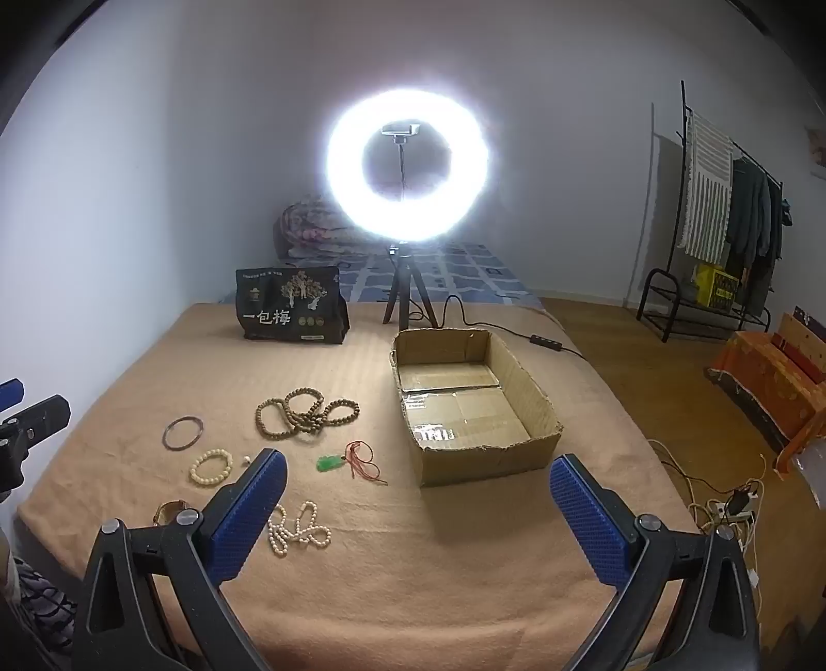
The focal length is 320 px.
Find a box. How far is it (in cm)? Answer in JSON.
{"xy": [477, 418], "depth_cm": 42.2}
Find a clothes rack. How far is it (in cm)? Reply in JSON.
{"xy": [661, 320], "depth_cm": 172.7}
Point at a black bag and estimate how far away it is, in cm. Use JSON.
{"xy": [279, 304], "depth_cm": 58.5}
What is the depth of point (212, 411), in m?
0.410
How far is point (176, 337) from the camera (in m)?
0.603
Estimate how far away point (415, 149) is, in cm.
46.6
